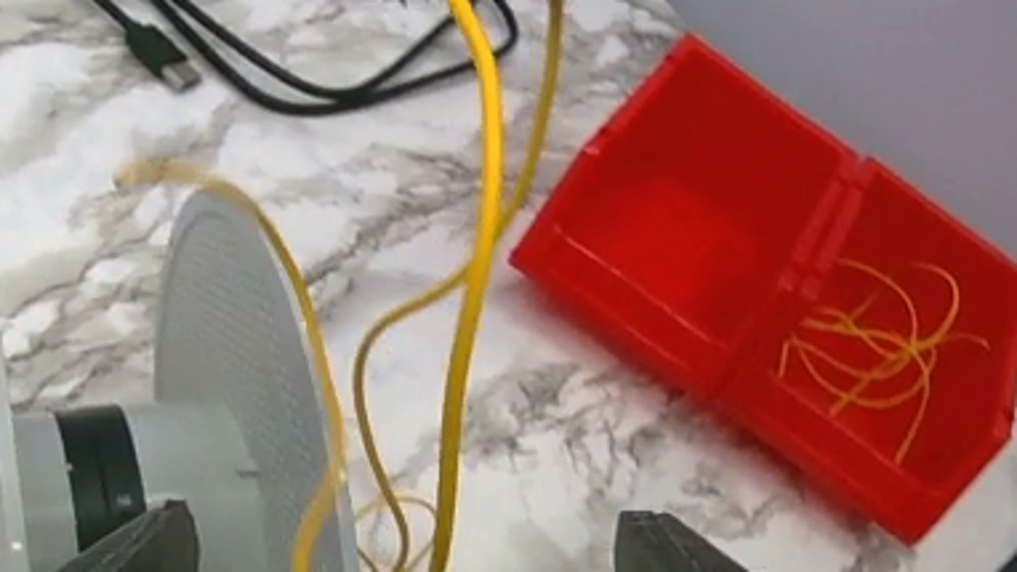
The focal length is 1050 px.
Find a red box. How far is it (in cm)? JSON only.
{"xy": [682, 238], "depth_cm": 60.8}
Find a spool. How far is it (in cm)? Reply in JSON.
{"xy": [232, 437], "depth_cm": 27.8}
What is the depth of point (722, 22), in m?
0.755
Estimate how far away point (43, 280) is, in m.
0.447
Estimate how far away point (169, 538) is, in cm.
13.5
